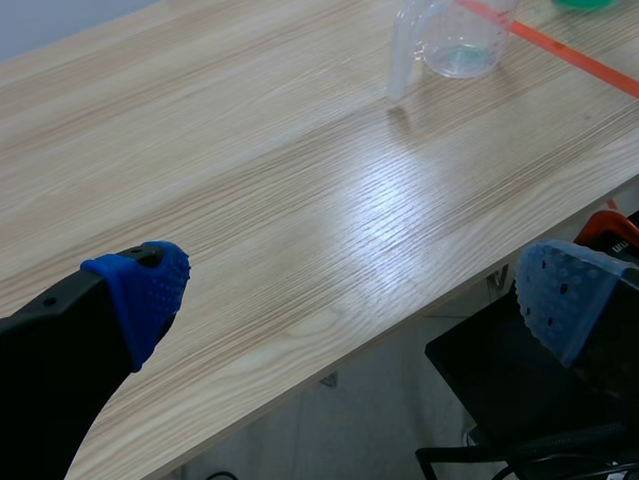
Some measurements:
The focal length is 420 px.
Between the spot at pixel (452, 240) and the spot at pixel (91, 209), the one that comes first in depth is the spot at pixel (452, 240).
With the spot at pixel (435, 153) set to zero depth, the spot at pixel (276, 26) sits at 0.16 meters.
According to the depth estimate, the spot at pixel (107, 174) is 0.39 meters from the camera.
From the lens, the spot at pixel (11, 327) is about 0.06 meters away.
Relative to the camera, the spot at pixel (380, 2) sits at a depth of 0.52 meters.
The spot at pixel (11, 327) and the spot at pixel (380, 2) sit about 0.56 meters from each other.
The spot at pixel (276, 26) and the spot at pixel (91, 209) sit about 0.32 meters from each other.
